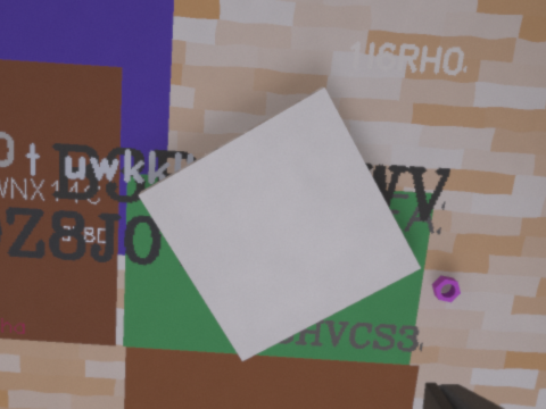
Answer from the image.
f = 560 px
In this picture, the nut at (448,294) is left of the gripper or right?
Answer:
Right, that's it.
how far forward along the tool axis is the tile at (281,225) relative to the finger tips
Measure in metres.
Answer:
I'd say 0.122 metres.
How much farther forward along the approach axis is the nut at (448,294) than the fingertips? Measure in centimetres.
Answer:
Estimated 12.7 centimetres.
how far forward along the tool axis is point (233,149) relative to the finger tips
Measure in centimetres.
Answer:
12.2 centimetres or so.
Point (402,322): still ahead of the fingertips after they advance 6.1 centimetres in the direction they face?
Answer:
yes
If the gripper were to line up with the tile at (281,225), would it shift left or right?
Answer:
Easy: right.
